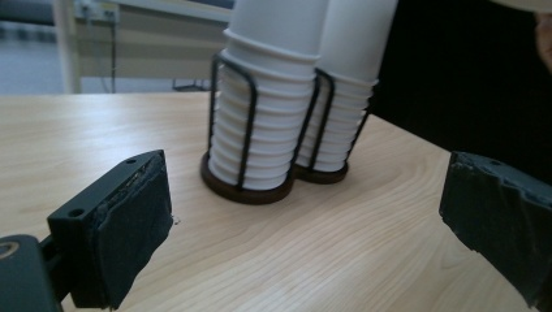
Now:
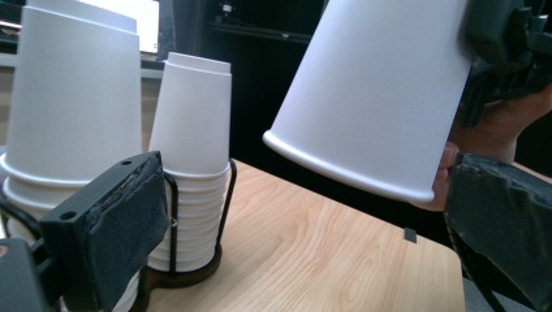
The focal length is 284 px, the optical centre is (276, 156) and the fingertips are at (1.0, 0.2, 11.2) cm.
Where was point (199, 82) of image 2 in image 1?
out of view
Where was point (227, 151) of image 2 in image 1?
[377, 68]
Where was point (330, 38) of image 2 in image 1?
out of view
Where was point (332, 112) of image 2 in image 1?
out of view
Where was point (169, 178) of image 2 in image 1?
[331, 79]
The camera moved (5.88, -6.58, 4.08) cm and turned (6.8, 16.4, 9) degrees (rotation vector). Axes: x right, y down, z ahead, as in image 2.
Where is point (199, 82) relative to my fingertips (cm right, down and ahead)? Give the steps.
In image 1: out of view, so can't triangulate
Depth ≈ 25.4 cm
Right of the camera = (x - centre x) × depth / focal length = (199 - 276) × 25.4 / 284 = -6.9 cm
Down from the camera = (y - centre y) × depth / focal length = (82 - 156) × 25.4 / 284 = -6.6 cm
From the fingertips = (right, down, depth) - fingertips = (-6.9, -6.6, 25.4) - (1.0, 0.2, 11.2) = (-7.9, -6.8, 14.2) cm
Between the fingers? no
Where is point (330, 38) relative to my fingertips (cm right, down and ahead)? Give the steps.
In image 1: out of view, so can't triangulate
Depth ≈ 12.4 cm
Right of the camera = (x - centre x) × depth / focal length = (330 - 276) × 12.4 / 284 = 2.4 cm
Down from the camera = (y - centre y) × depth / focal length = (38 - 156) × 12.4 / 284 = -5.2 cm
From the fingertips = (right, down, depth) - fingertips = (2.4, -5.2, 12.4) - (1.0, 0.2, 11.2) = (1.4, -5.4, 1.2) cm
Between the fingers? no
